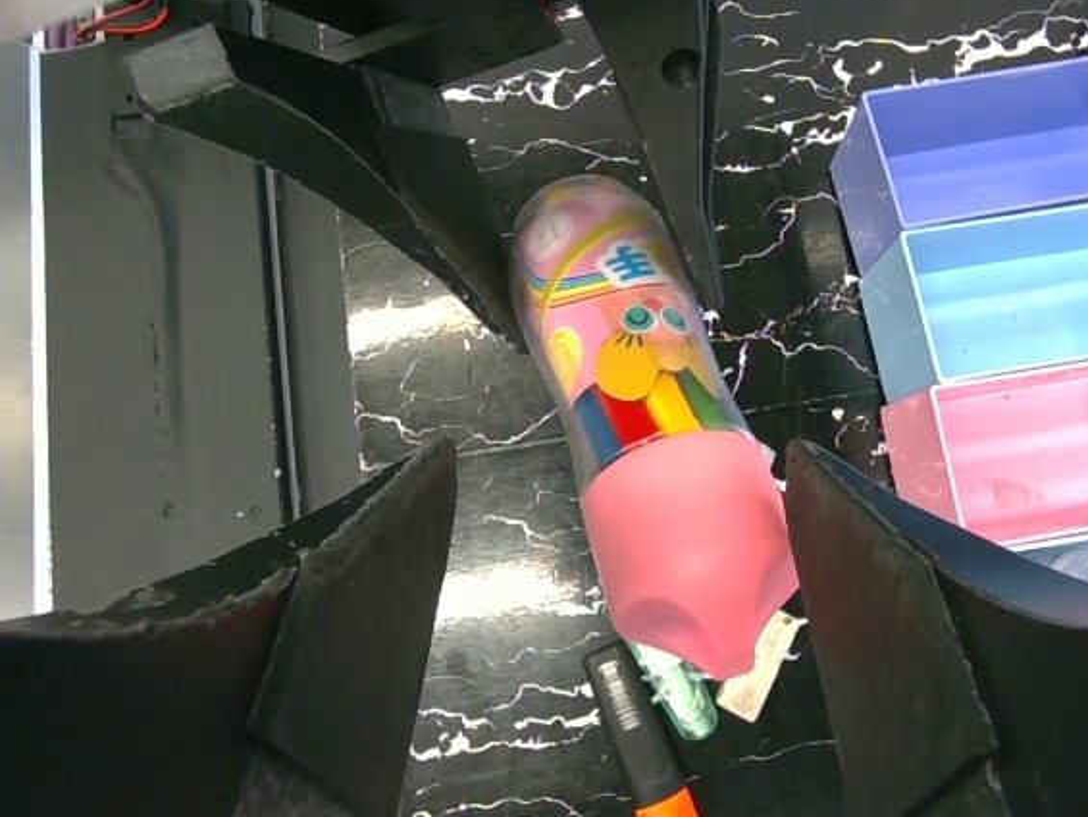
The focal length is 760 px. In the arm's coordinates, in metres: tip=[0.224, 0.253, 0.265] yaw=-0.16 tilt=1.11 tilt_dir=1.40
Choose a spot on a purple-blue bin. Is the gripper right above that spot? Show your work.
Purple-blue bin: at (1040, 153)
Spot straight below the gripper: (614, 464)
Offset right in the image ≈ 0.252 m
Offset up in the image ≈ 0.204 m
Image right, in the arm's axes = (cos(yaw), sin(yaw)) = (cos(-0.16), sin(-0.16)) = (0.987, -0.159)
Image up, in the arm's axes = (-sin(yaw), cos(yaw)) = (0.159, 0.987)
Move = offset right * image right + offset up * image up = 0.252 * (0.987, -0.159) + 0.204 * (0.159, 0.987) = (0.281, 0.161) m
Target = tip + move = (0.224, 0.253) + (0.281, 0.161) = (0.505, 0.414) m
Length of the move = sqrt(0.281^2 + 0.161^2) = 0.324 m
Lined up (within 0.02 m)? 0.324 >= 0.02, so no
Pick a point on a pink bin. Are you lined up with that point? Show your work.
Pink bin: at (1079, 442)
Spot straight below the gripper: (614, 464)
Offset right in the image ≈ 0.254 m
Offset up in the image ≈ 0.036 m
Image right, in the arm's axes = (cos(yaw), sin(yaw)) = (cos(-0.16), sin(-0.16)) = (0.987, -0.159)
Image up, in the arm's axes = (-sin(yaw), cos(yaw)) = (0.159, 0.987)
Move = offset right * image right + offset up * image up = 0.254 * (0.987, -0.159) + 0.036 * (0.159, 0.987) = (0.256, -0.005) m
Target = tip + move = (0.224, 0.253) + (0.256, -0.005) = (0.480, 0.248) m
Length of the move = sqrt(0.256^2 + (-0.005)^2) = 0.256 m
Lined up (within 0.02 m)? 0.256 >= 0.02, so no
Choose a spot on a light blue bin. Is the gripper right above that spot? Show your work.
Light blue bin: at (1060, 288)
Spot straight below the gripper: (614, 464)
Offset right in the image ≈ 0.253 m
Offset up in the image ≈ 0.122 m
Image right, in the arm's axes = (cos(yaw), sin(yaw)) = (cos(-0.16), sin(-0.16)) = (0.987, -0.159)
Image up, in the arm's axes = (-sin(yaw), cos(yaw)) = (0.159, 0.987)
Move = offset right * image right + offset up * image up = 0.253 * (0.987, -0.159) + 0.122 * (0.159, 0.987) = (0.269, 0.080) m
Target = tip + move = (0.224, 0.253) + (0.269, 0.080) = (0.493, 0.333) m
Length of the move = sqrt(0.269^2 + 0.080^2) = 0.281 m
Lined up (within 0.02 m)? 0.281 >= 0.02, so no
